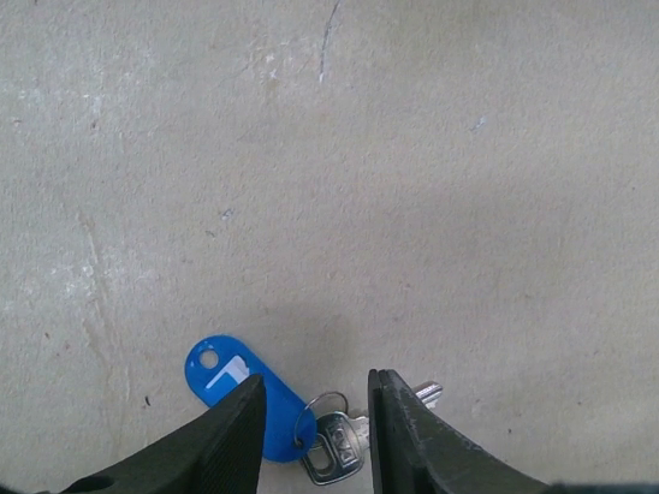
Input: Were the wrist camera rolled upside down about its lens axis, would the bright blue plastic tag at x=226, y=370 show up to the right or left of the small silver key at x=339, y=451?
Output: right
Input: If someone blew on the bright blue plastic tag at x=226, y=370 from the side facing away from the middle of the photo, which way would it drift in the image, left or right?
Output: right
